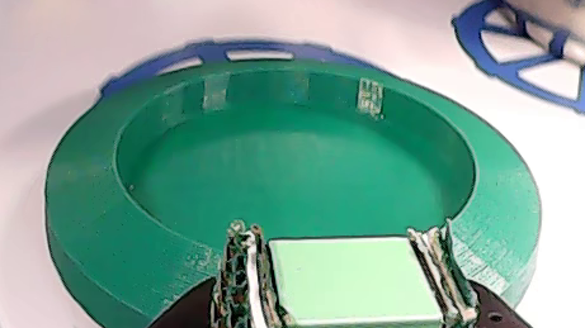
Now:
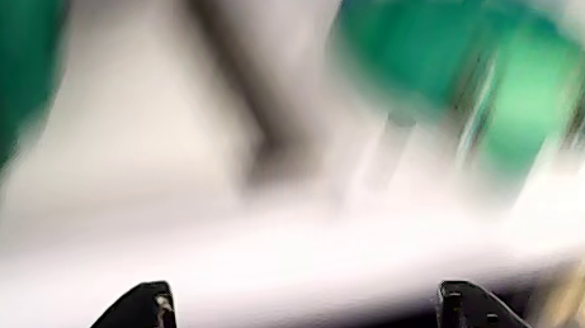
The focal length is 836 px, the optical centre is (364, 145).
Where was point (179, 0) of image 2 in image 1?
out of view
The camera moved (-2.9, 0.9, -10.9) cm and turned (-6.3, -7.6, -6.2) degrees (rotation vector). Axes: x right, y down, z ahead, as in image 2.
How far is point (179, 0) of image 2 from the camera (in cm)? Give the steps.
Same point in image 1: out of view, so can't triangulate
Depth: about 37.7 cm
